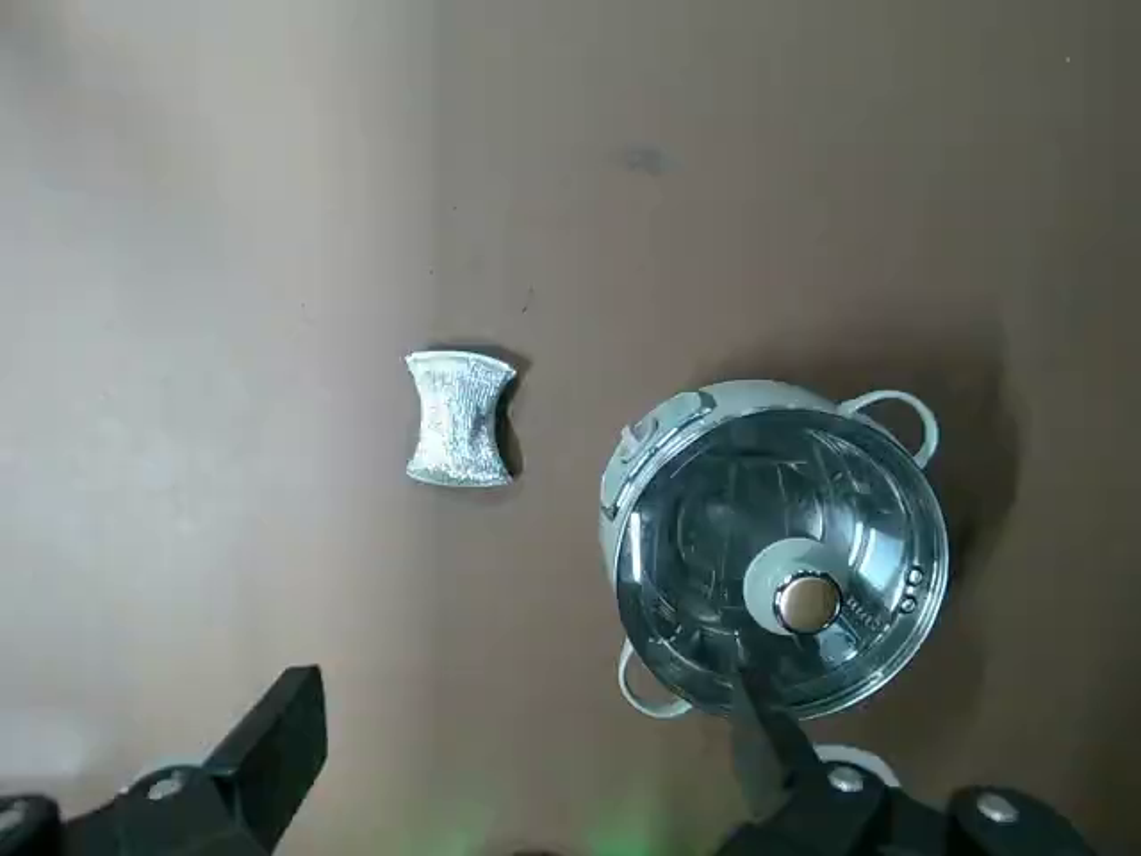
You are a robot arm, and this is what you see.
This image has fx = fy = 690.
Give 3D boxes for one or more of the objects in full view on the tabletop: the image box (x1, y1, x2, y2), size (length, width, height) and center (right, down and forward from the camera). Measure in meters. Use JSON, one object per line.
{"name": "silver sponge", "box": [406, 351, 515, 487], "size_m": [0.115, 0.091, 0.018], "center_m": [-0.096, -0.008, 0.603]}

